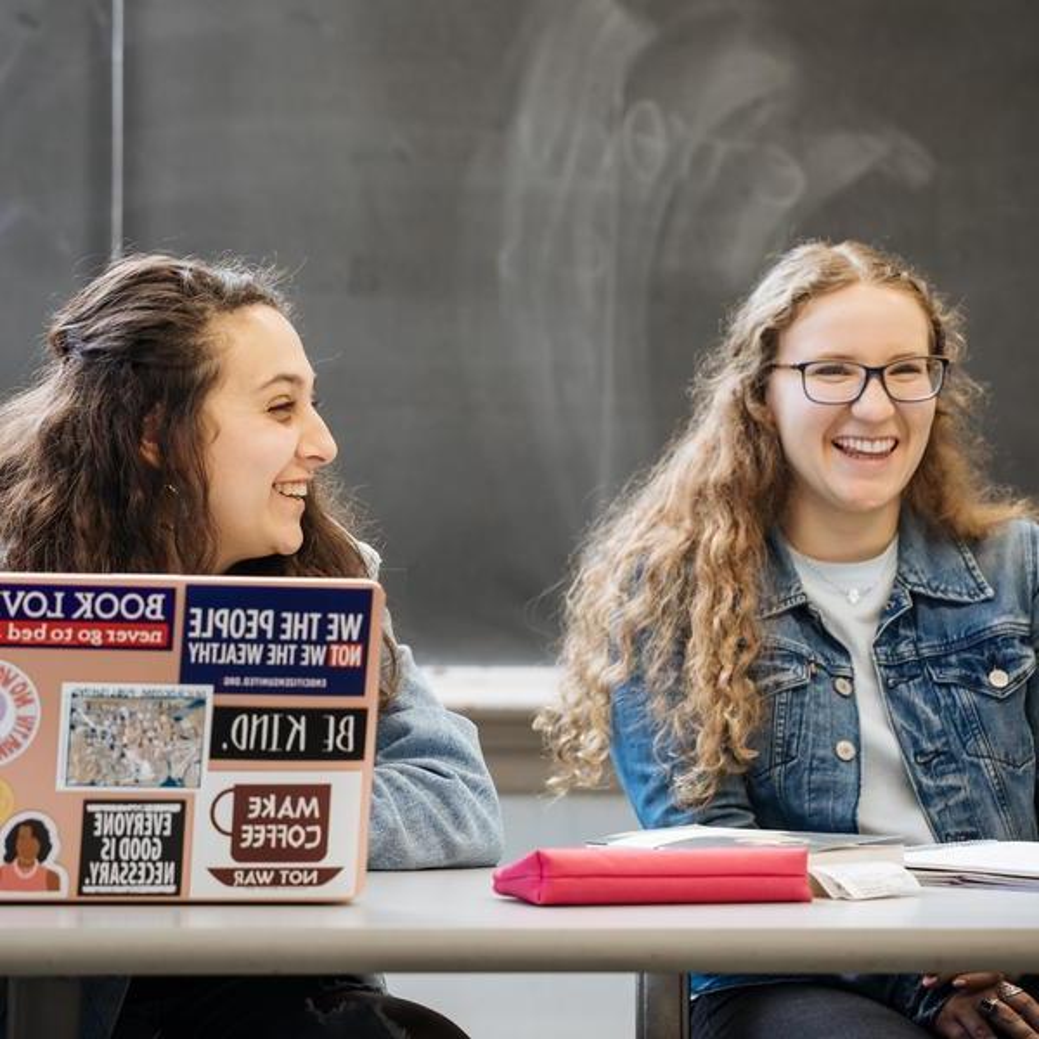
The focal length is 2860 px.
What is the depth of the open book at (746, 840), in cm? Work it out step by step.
Edge pixels: (606, 836), (903, 850)
True size ≈ 21.0 cm
Size in the image = √((903 − 606)² + (850 − 836)²) = 297 px
Depth = focal length × true size ÷ size in the image = 2860 × 21.0 ÷ 297 = 202.2 cm
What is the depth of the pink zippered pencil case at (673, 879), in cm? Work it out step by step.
Edge pixels: (493, 875), (809, 875)
True size ≈ 20.6 cm
Size in the image = 809 − 493 = 316 px
Depth = focal length × true size ÷ size in the image = 2860 × 20.6 ÷ 316 = 186.4 cm
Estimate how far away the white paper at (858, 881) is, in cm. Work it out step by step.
Edge pixels: (812, 882), (916, 878)
True size ≈ 6.9 cm
Size in the image = √((916 − 812)² + (882 − 878)²) = 104 px
Depth = focal length × true size ÷ size in the image = 2860 × 6.9 ÷ 104 = 189.8 cm
